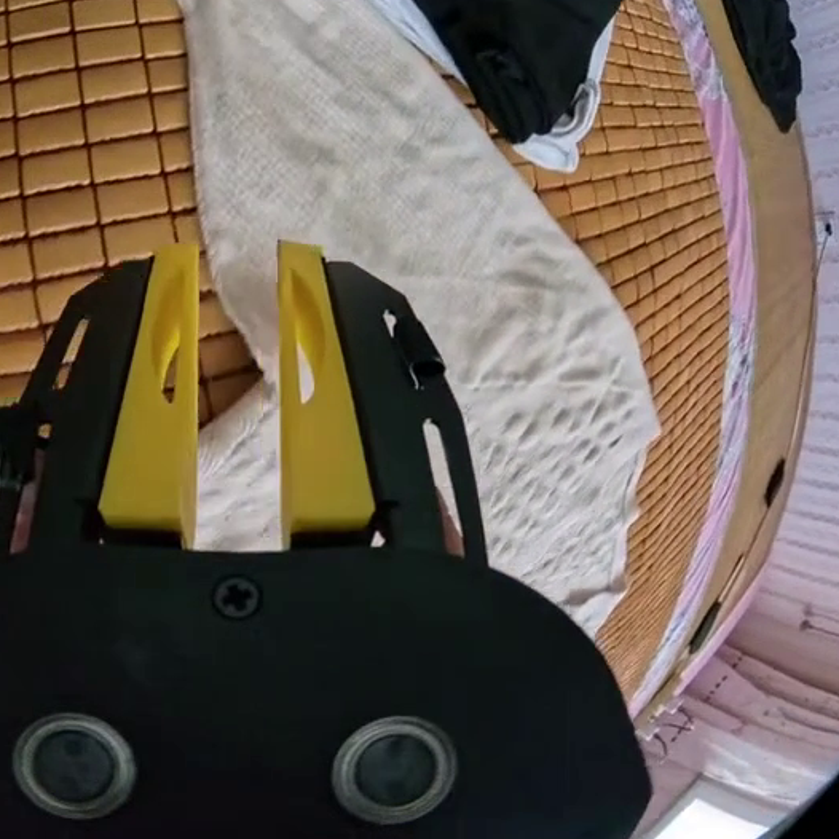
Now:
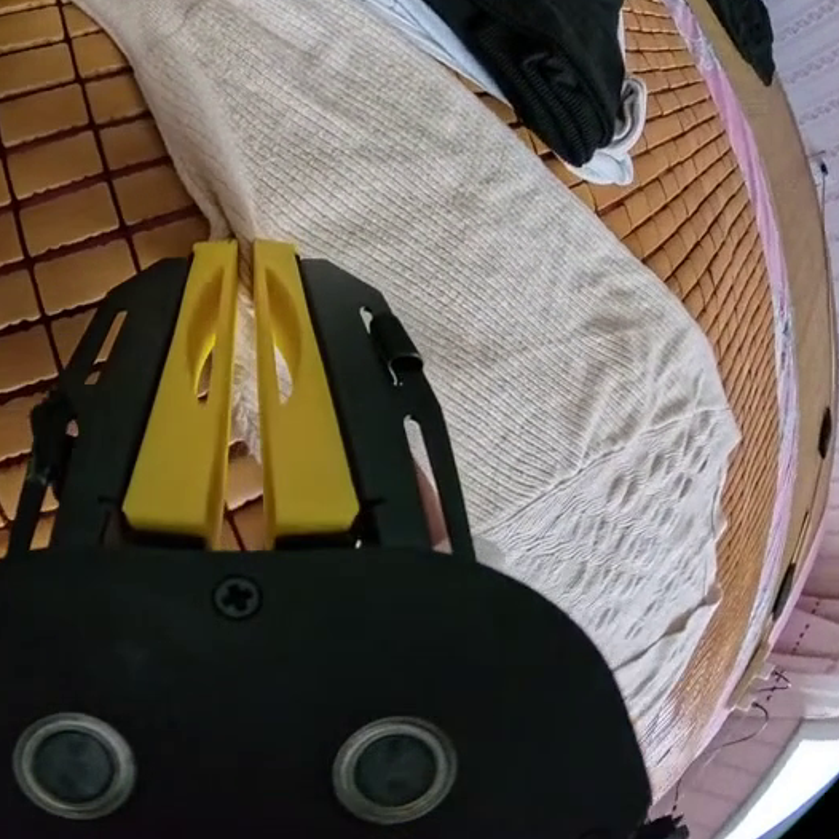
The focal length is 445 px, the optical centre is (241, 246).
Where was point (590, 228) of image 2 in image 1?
[524, 199]
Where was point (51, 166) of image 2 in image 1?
[112, 83]
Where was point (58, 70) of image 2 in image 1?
[124, 15]
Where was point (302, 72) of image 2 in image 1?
[302, 37]
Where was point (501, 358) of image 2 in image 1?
[417, 273]
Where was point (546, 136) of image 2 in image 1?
[492, 117]
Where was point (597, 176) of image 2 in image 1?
[541, 159]
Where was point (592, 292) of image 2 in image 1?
[515, 250]
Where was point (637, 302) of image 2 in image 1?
[560, 271]
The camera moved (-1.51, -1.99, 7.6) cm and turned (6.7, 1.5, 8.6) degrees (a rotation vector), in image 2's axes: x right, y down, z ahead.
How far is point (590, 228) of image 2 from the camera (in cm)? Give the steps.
In image 1: (524, 199)
Lens distortion: too large to triangulate
Depth by eye ≈ 21.1 cm
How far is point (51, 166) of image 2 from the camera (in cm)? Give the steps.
In image 1: (112, 83)
Lens distortion: too large to triangulate
Depth by eye ≈ 16.3 cm
